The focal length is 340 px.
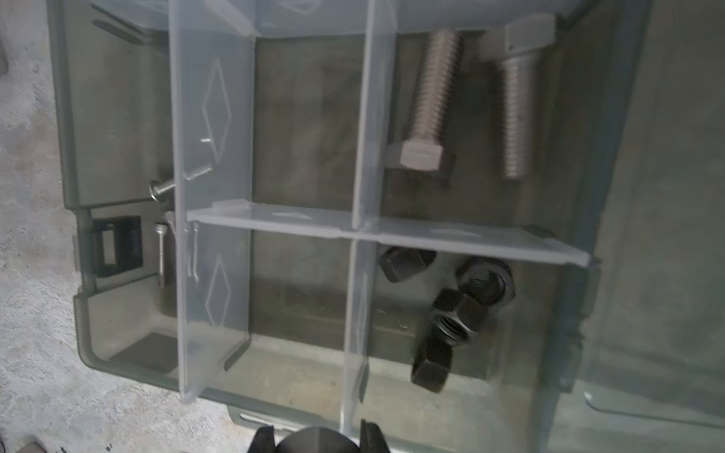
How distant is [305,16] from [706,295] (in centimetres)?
18.7

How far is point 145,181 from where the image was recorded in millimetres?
172

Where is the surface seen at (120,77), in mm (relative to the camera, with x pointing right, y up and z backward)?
(-119, 68, -157)

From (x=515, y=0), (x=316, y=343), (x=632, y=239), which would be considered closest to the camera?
(x=515, y=0)

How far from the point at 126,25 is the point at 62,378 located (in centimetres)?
22.6

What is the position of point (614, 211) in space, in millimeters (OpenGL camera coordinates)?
(99, 5, -149)

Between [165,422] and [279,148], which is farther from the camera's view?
[165,422]

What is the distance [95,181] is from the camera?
14.3 centimetres

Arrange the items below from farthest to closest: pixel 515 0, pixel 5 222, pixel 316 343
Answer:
pixel 5 222 > pixel 316 343 > pixel 515 0

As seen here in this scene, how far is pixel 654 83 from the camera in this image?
0.466 feet

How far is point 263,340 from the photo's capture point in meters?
0.182

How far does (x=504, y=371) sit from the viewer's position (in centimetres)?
16.3

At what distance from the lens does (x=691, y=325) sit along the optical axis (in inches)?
5.92

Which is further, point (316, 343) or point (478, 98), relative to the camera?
point (316, 343)

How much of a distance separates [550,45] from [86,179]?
0.618 ft

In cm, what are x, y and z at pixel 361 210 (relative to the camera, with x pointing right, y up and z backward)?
(-0.1, 0.4, -11.1)

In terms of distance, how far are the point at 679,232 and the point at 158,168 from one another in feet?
0.785

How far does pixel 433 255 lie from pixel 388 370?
0.064 metres

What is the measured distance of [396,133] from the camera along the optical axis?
0.155 meters

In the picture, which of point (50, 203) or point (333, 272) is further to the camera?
point (50, 203)

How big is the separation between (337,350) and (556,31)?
15.2 cm

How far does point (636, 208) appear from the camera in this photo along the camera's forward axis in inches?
5.81

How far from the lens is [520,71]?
0.132 meters
